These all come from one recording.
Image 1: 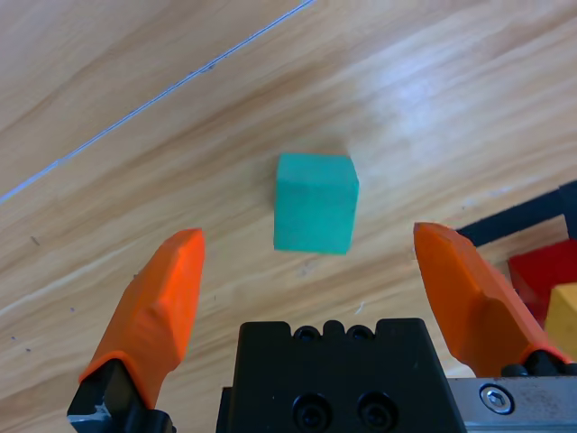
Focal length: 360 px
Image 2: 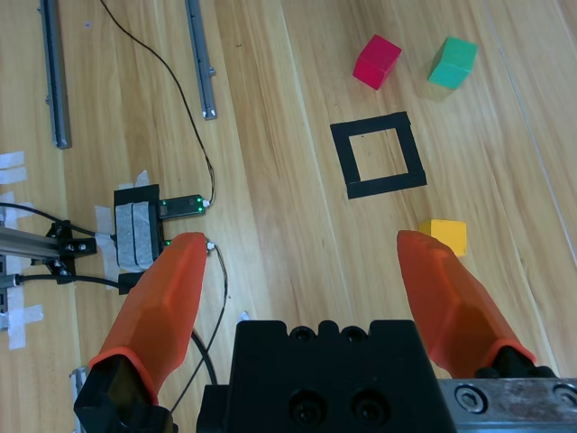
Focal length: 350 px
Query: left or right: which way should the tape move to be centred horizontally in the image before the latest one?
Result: left
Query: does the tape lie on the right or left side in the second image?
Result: left
